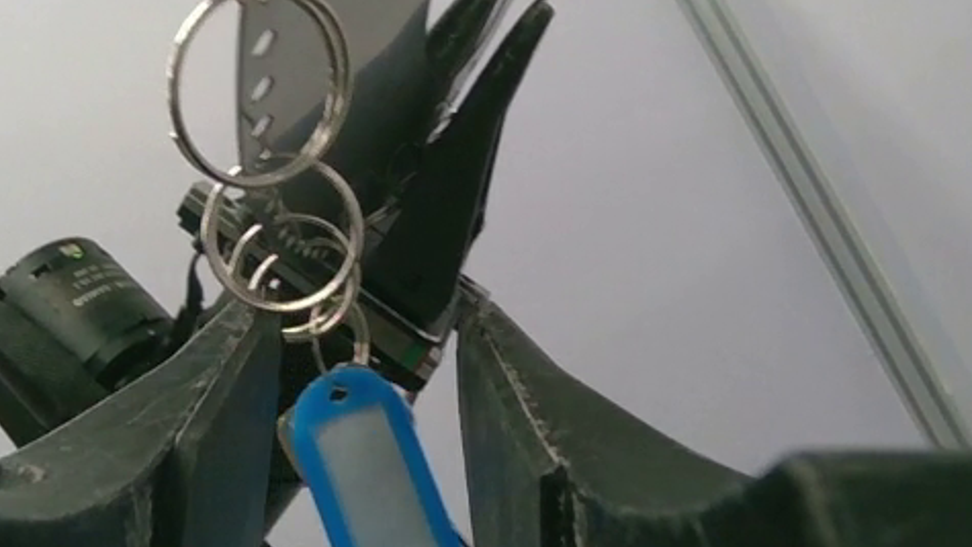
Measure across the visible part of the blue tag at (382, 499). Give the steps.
True span ≈ 1.9 cm
Edges: (324, 522), (435, 480)
Apparent span = √((435 - 324)² + (522 - 480)²) = 119 px
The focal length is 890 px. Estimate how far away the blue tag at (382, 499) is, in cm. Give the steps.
Depth = focal length × true span / apparent span = 890 × 1.9 / 119 = 14.2 cm
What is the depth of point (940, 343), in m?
0.834
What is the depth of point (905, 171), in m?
0.790
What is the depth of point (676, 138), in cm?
87.9
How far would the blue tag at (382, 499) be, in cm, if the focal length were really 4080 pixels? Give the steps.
Depth = focal length × true span / apparent span = 4080 × 1.9 / 119 = 65.1 cm
